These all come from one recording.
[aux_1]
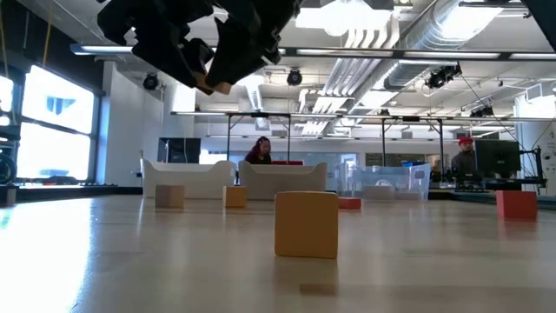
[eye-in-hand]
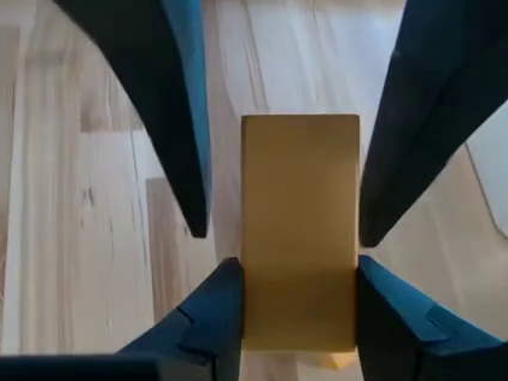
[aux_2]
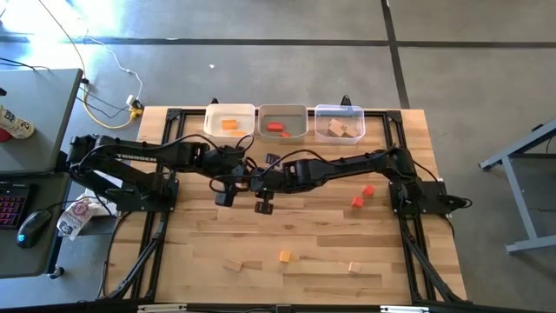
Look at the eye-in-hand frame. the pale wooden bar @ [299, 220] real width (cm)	3
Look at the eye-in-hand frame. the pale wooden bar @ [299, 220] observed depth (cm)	10
